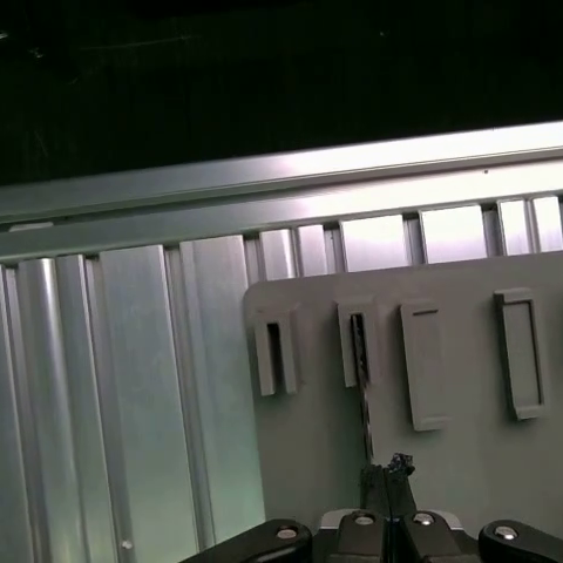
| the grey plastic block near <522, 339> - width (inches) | 0.8 |
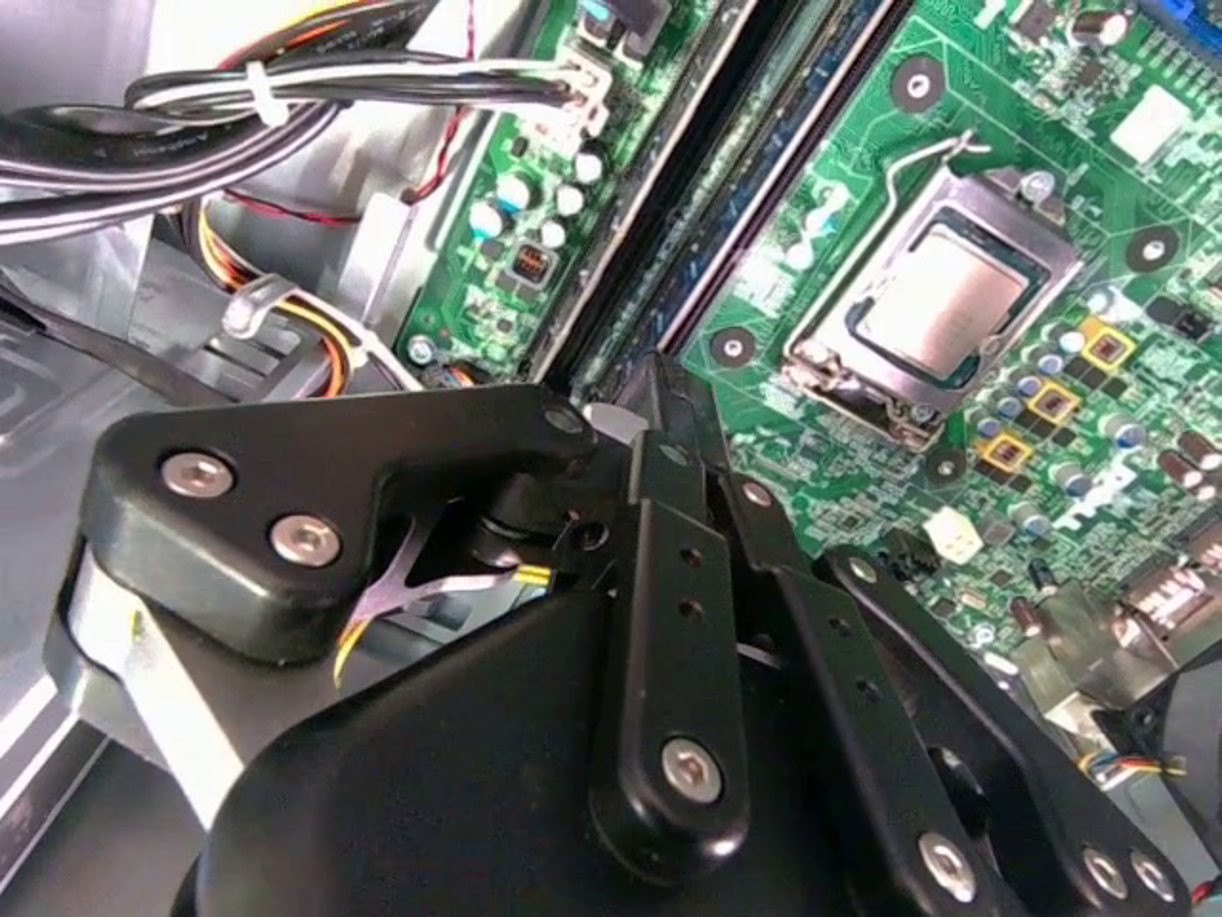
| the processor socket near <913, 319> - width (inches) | 2.6 |
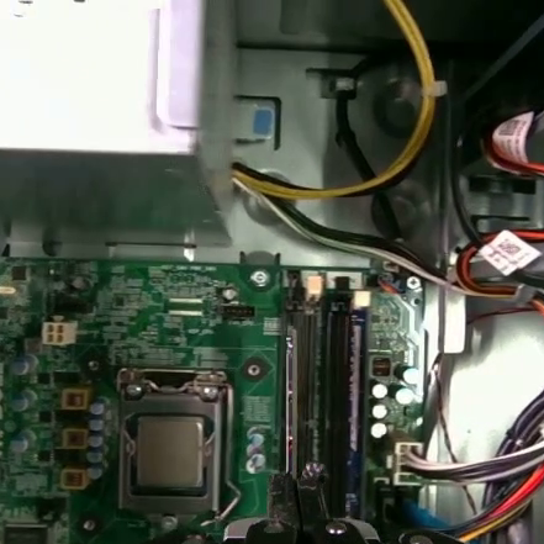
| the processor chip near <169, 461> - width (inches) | 1.2 |
